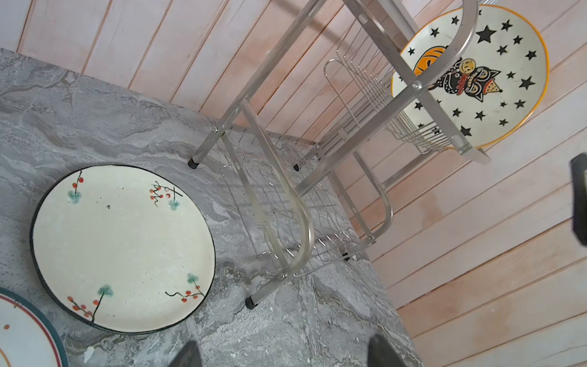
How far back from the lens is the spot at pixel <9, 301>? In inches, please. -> 9.7 inches.
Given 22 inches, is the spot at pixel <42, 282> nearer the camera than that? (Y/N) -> Y.
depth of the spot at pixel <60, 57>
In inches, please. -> 17.1 inches.
